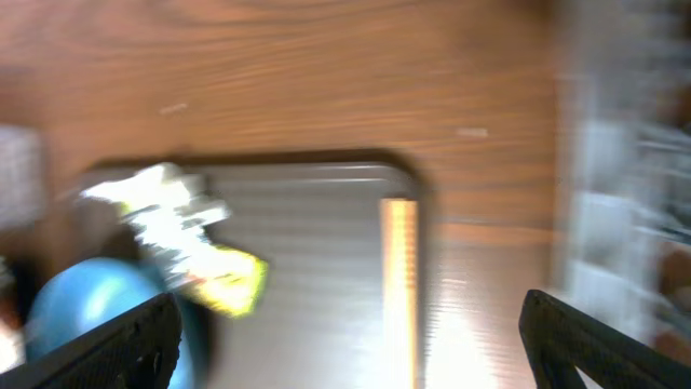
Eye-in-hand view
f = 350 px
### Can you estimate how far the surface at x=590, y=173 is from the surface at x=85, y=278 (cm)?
Roughly 45.5 centimetres

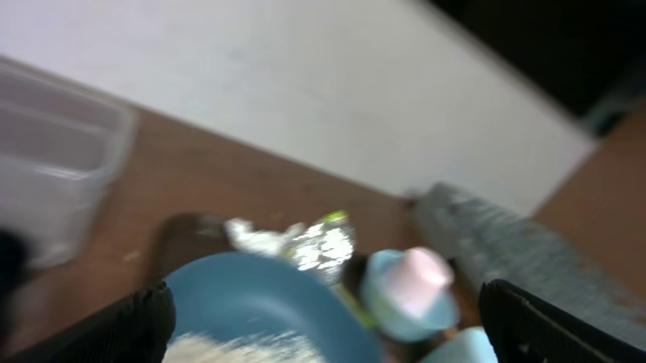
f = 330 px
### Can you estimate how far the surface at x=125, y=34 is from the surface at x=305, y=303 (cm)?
Roughly 47.2 centimetres

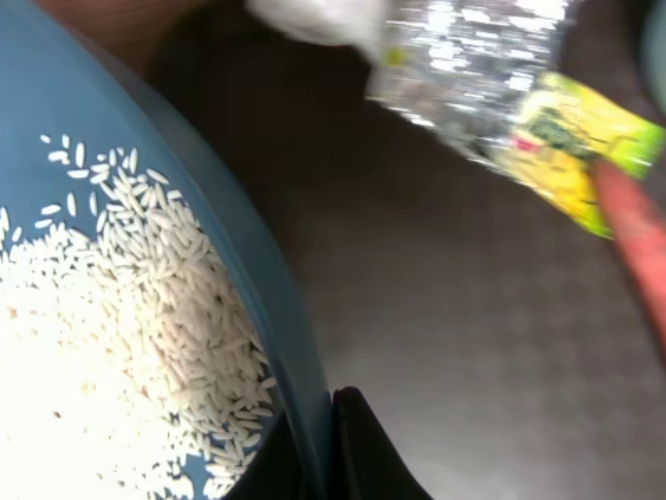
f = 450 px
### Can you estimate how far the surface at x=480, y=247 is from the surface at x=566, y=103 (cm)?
Roughly 7.5 centimetres

